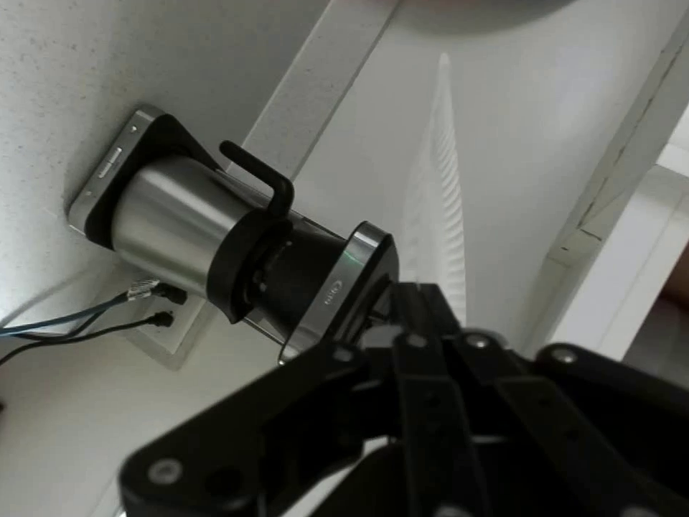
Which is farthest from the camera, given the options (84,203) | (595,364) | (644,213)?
(84,203)

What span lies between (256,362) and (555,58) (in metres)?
0.65

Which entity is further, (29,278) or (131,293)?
(131,293)

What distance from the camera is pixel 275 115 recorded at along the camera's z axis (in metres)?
0.86

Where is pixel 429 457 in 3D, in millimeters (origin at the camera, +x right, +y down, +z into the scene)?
(13, 31, 81)

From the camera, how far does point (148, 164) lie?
60.5cm

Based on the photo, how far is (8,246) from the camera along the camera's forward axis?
21.06 inches

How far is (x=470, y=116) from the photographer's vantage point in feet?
2.69

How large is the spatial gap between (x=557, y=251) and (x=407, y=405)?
71.1 centimetres

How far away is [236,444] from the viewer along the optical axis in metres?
0.09

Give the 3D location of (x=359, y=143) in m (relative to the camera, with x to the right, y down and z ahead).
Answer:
(0.022, -0.184, 0.841)

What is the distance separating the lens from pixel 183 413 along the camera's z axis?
0.81 metres

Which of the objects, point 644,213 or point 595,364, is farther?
point 644,213

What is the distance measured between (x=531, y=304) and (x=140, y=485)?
73.6 centimetres

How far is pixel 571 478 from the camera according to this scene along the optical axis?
0.08m

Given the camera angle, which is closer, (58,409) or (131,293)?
(131,293)

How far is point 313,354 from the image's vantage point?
0.12 m

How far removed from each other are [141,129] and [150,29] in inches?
4.19

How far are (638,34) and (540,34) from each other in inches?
5.39

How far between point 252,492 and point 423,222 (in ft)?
0.39

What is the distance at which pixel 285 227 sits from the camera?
1.944 ft

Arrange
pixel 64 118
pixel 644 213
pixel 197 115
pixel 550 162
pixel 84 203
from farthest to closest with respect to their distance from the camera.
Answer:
pixel 550 162 > pixel 197 115 > pixel 84 203 > pixel 64 118 > pixel 644 213

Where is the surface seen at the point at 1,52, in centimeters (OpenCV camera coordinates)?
(-28.7, -17.2, 42.6)
